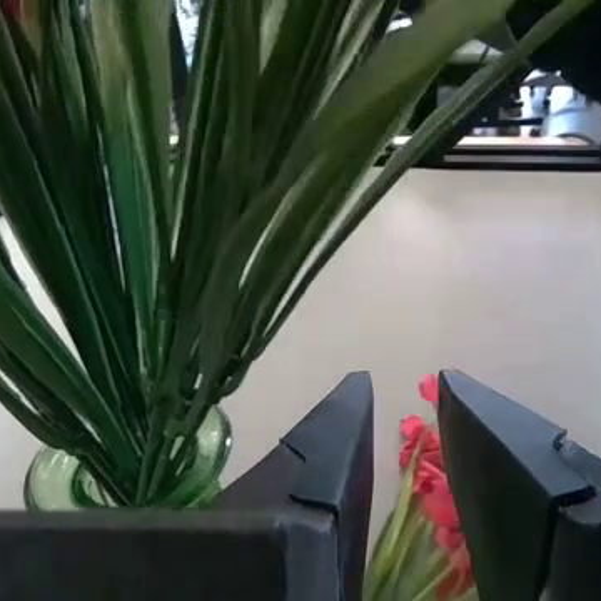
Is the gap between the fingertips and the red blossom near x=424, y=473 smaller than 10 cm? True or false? False.
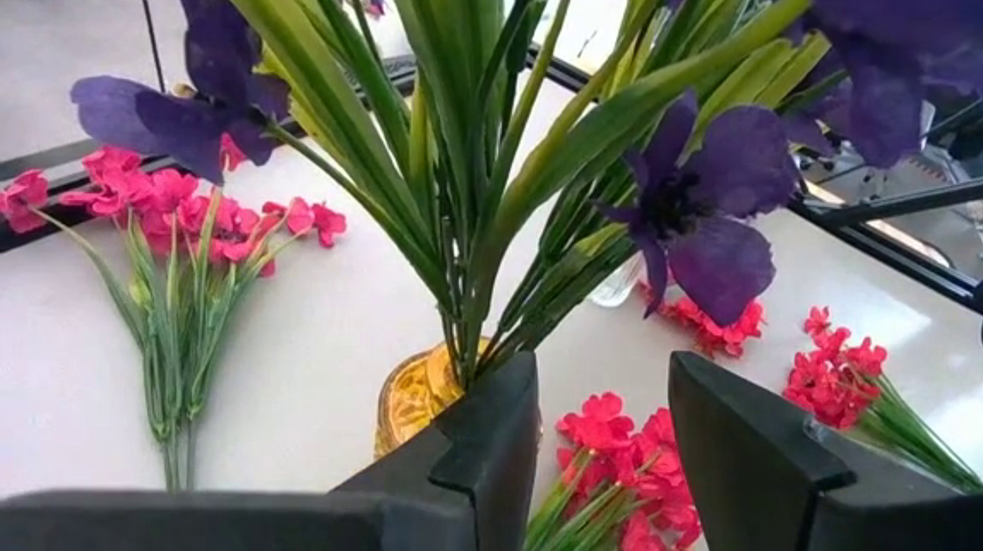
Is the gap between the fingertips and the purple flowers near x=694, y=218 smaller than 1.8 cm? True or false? False.
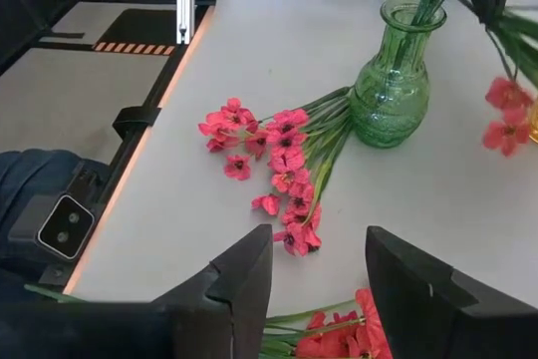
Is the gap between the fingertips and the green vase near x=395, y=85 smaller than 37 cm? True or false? True.
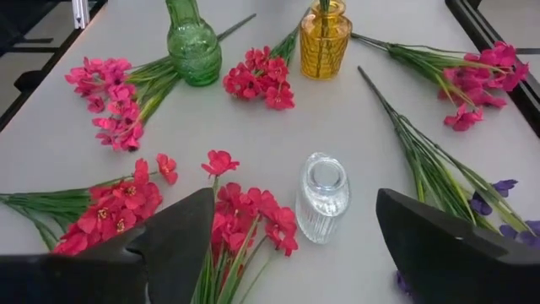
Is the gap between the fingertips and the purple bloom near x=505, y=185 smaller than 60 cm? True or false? True.
